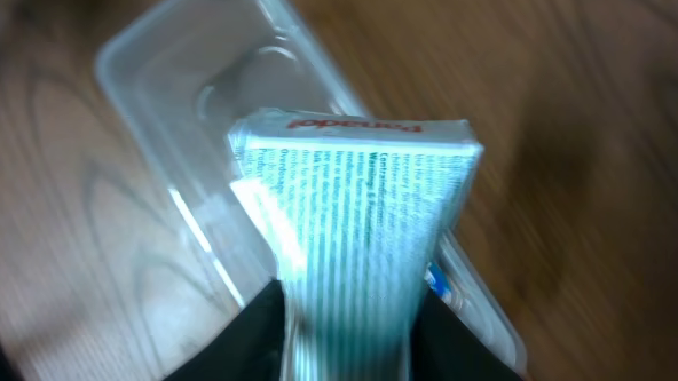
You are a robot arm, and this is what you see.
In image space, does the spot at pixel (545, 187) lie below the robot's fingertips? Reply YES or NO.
NO.
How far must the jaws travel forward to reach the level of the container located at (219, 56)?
Roughly 28.5 cm.
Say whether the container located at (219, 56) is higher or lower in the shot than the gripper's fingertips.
Higher.
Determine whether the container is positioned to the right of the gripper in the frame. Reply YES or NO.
NO.
